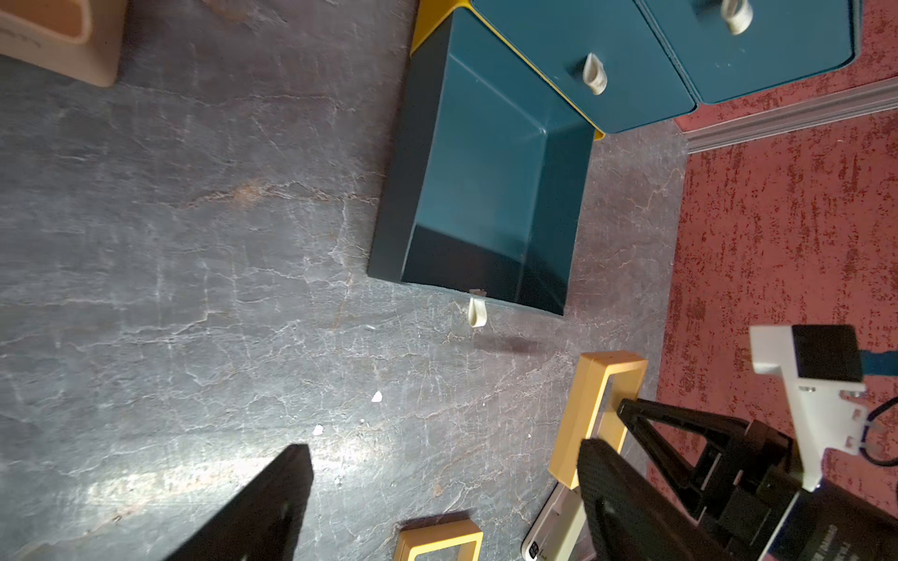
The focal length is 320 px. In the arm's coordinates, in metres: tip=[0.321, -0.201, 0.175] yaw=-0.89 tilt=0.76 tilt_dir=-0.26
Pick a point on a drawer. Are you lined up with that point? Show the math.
Drawer: pixel (478, 215)
Going straight down, the gripper lands at: (306, 344)
Offset right in the image ~ 0.161 m
Offset up in the image ~ 0.097 m
Image right, in the arm's axes = (cos(yaw), sin(yaw)) = (cos(-0.89), sin(-0.89)) = (0.629, -0.777)
Image up, in the arm's axes = (-sin(yaw), cos(yaw)) = (0.777, 0.629)
Move = offset right * image right + offset up * image up = 0.161 * (0.629, -0.777) + 0.097 * (0.777, 0.629) = (0.177, -0.064) m
New position = tip + move = (0.321, -0.201) + (0.177, -0.064) = (0.498, -0.265) m
Distance to move = sqrt(0.177**2 + (-0.064)**2) = 0.188 m
Lined up (within 0.02 m)? 0.188 >= 0.02, so no
